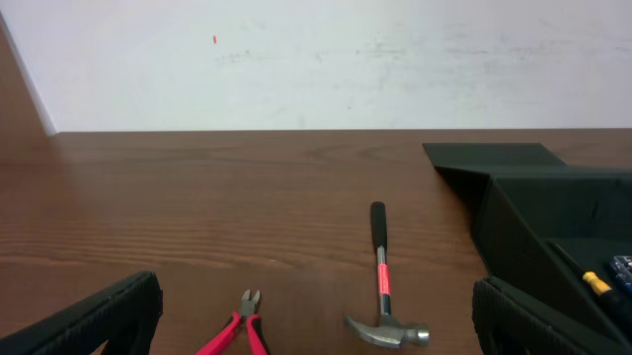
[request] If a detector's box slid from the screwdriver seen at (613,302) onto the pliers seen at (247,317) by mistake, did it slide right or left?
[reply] Left
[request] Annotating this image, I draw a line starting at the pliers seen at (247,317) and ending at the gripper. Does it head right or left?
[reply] Right
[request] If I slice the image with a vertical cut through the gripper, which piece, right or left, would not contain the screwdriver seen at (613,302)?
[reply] Left
